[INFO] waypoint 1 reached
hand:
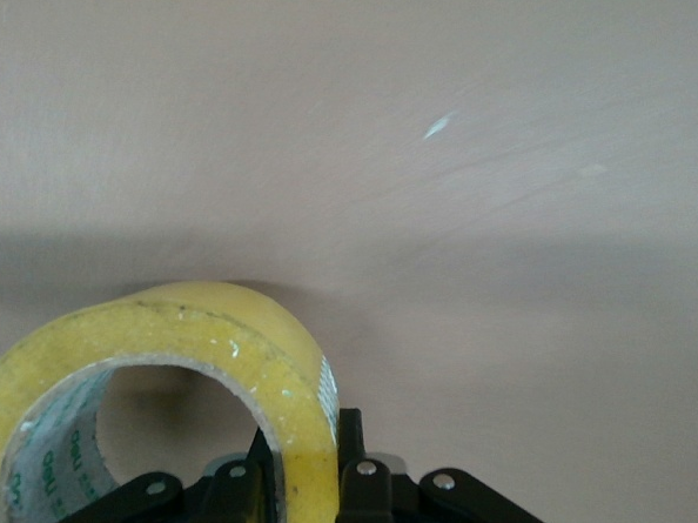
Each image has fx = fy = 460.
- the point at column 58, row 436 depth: 151 mm
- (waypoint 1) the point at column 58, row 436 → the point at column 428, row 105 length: 183 mm
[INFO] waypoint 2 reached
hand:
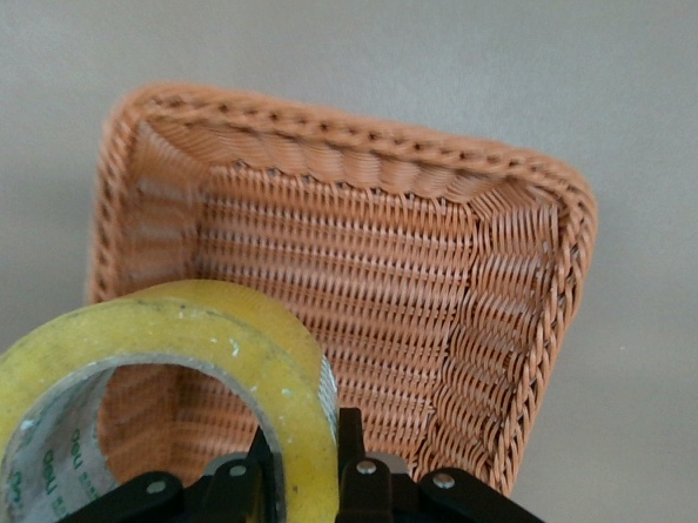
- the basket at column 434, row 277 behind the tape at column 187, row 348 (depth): 164 mm
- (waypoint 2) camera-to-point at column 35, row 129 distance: 269 mm
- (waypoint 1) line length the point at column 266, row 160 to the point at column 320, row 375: 88 mm
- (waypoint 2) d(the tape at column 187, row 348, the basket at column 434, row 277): 190 mm
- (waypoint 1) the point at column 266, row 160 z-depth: 182 mm
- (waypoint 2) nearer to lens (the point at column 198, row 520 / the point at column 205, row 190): the point at column 198, row 520
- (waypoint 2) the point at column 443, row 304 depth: 287 mm
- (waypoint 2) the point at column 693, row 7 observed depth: 258 mm
